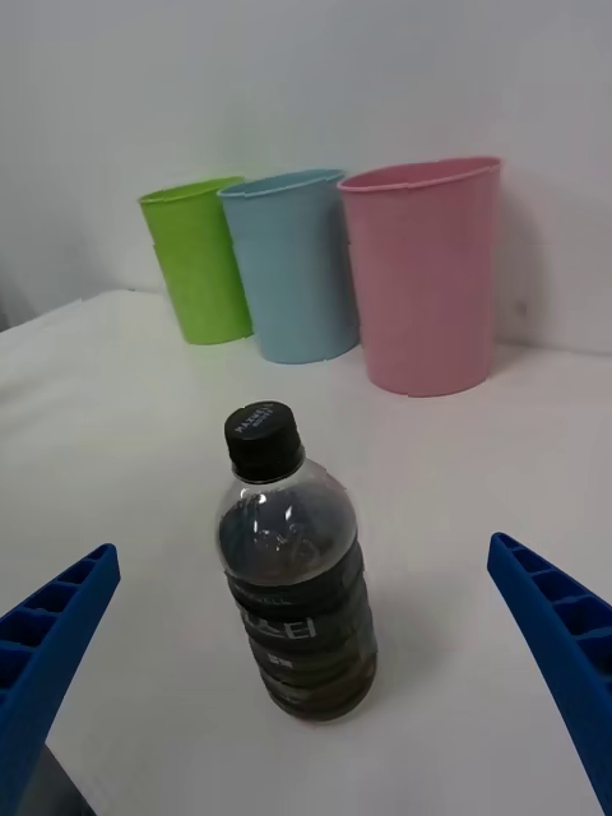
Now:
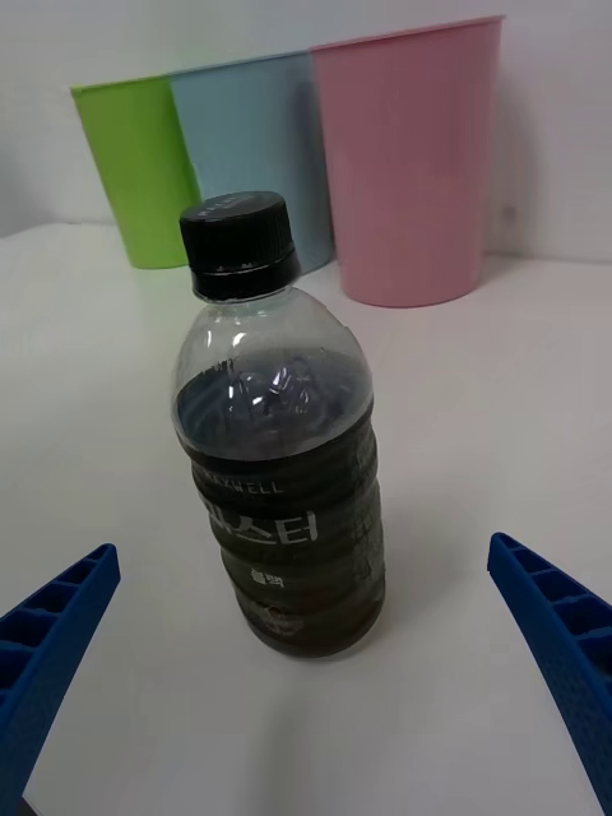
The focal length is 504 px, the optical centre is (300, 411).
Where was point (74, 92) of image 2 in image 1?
[142, 204]
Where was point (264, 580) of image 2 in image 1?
[278, 662]
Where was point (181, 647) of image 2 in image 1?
[215, 704]
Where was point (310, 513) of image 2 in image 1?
[309, 619]
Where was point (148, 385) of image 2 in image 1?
[196, 465]
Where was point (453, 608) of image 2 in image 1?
[430, 687]
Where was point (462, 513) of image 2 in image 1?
[448, 603]
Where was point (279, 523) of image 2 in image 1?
[287, 625]
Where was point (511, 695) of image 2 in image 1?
[468, 765]
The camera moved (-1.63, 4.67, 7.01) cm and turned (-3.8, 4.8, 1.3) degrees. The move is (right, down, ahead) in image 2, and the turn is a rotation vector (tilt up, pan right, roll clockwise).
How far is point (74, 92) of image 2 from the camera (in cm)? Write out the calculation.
Match in image 1: (142, 204)
Lens distortion: too large to triangulate
Estimated depth ~ 59.3 cm
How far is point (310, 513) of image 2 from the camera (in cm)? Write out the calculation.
Match in image 1: (309, 619)
Lens distortion: small
Without the rotation = (309, 619) rotated by (3.8, -4.8, -1.3) degrees = (271, 581)
Disparity in y = 581 - 513 = 68 px
Pixels from centre = 581 - 411 = 170 px
Depth = (focal length * move down - pixels from centre * move ahead) / disparity = (504 * 4.67 - 170 * 7.01) / 68 = (2353.68 - 1191.7) / 68 = 1161.98 / 68 = 17.1 cm
